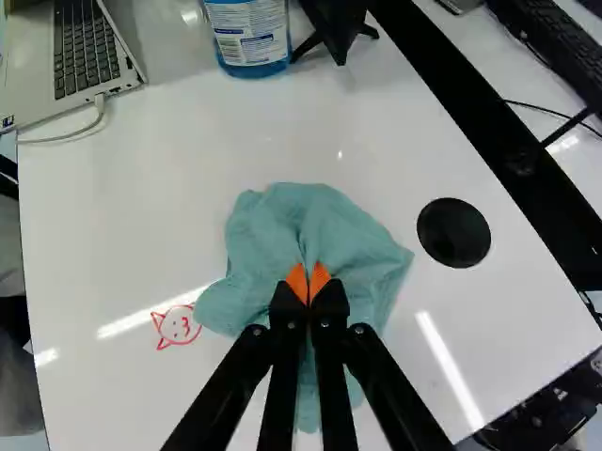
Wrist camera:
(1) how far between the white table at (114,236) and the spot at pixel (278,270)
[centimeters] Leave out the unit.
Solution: 21.9
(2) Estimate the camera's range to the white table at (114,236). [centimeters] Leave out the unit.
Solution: 26.9
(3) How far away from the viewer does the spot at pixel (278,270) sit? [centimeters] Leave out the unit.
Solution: 20.7
